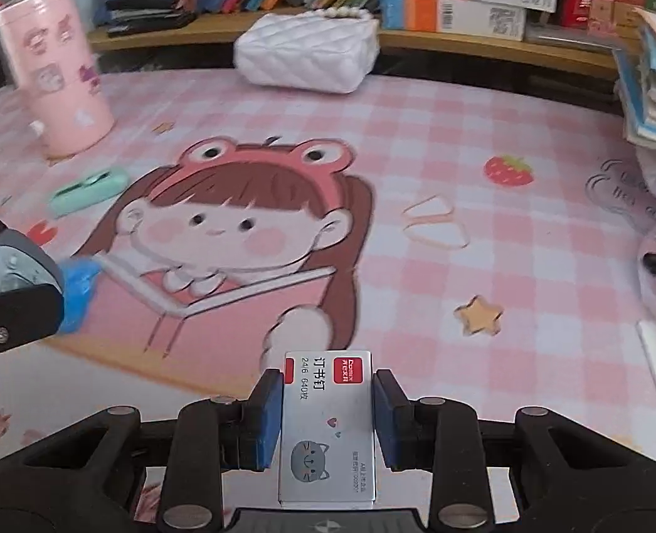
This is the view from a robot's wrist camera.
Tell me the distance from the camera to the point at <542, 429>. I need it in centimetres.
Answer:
7.9
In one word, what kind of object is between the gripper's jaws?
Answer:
Box
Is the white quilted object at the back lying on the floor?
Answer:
No, it's on the table.
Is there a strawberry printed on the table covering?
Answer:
Yes, there is.
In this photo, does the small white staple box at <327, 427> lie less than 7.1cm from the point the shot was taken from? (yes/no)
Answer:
no
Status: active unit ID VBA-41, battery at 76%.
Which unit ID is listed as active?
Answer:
VBA-41
